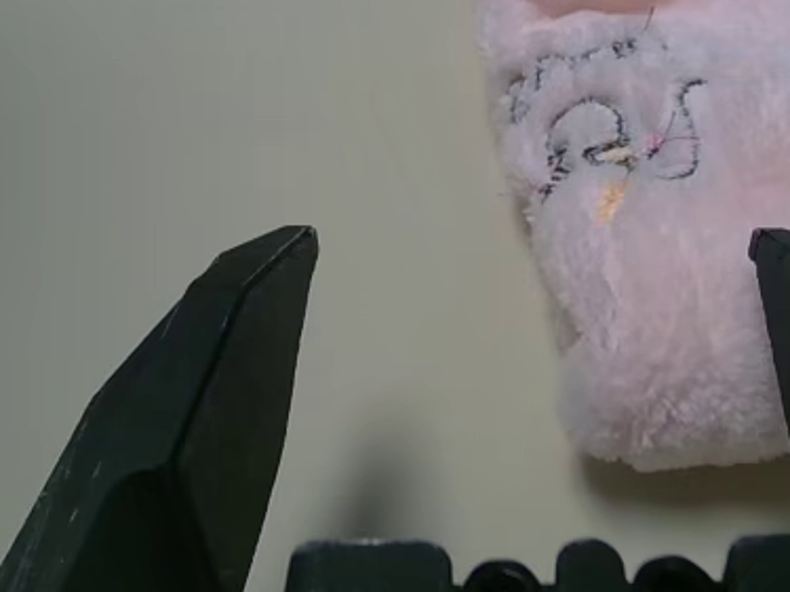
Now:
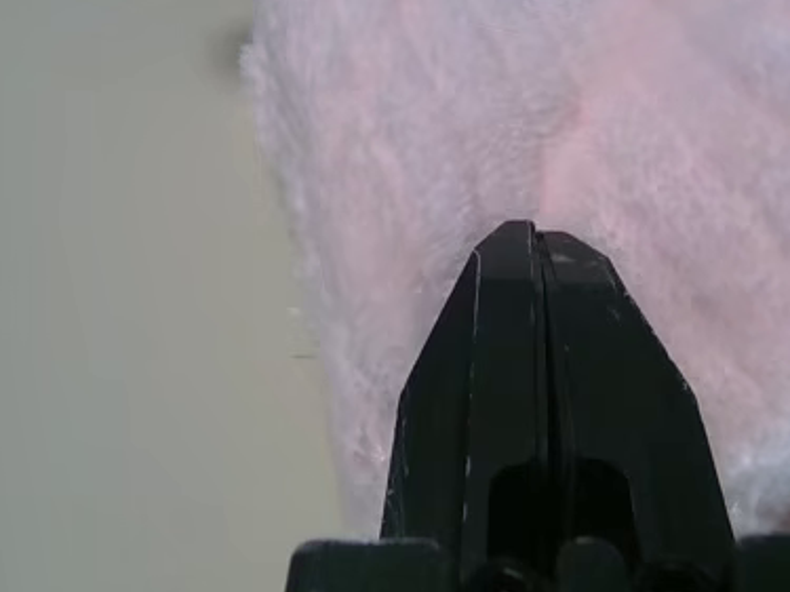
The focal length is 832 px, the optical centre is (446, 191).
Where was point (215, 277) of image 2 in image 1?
[373, 64]
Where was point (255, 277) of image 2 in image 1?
[402, 66]
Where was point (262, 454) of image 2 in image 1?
[412, 162]
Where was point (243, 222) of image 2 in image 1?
[391, 34]
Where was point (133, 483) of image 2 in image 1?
[324, 172]
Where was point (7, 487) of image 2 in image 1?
[237, 168]
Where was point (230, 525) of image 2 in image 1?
[392, 198]
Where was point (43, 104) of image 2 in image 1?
out of view
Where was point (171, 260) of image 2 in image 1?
[340, 53]
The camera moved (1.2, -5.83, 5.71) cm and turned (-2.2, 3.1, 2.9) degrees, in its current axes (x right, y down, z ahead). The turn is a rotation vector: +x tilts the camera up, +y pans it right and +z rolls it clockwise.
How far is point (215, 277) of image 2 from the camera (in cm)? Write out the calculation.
In image 1: (373, 64)
Lens distortion: small
Without the rotation = (373, 64) rotated by (2.2, -3.1, -2.9) degrees = (320, 35)
Disparity in y = 35 - 277 = -242 px
Pixels from centre = 35 - 191 = -156 px
Depth = (focal length * move down - pixels from centre * move ahead) / disparity = (832 * (-5.83) - (-156) * 5.71) / (-242) = (-4850.56 - (-890.76)) / (-242) = -3959.8 / (-242) = 16.4 cm
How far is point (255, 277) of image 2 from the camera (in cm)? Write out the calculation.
In image 1: (402, 66)
Lens distortion: small
Without the rotation = (402, 66) rotated by (2.2, -3.1, -2.9) degrees = (349, 36)
Disparity in y = 36 - 277 = -241 px
Pixels from centre = 36 - 191 = -155 px
Depth = (focal length * move down - pixels from centre * move ahead) / disparity = (832 * (-5.83) - (-155) * 5.71) / (-241) = (-4850.56 - (-885.05)) / (-241) = -3965.51 / (-241) = 16.5 cm
